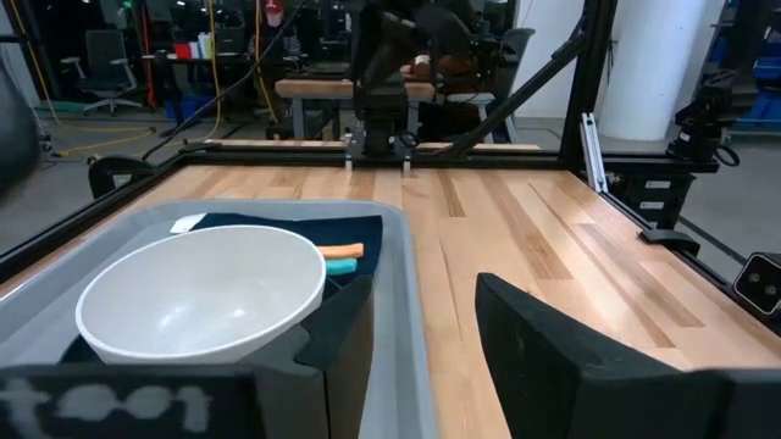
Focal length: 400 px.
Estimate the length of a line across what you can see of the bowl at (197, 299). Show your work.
Physical span ≈ 14.7 cm
Edge pixels: (81, 295), (321, 295)
Apparent span = 321 − 81 = 240 px
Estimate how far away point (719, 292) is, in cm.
39.8
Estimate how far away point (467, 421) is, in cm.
26.2
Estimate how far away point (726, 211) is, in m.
2.703
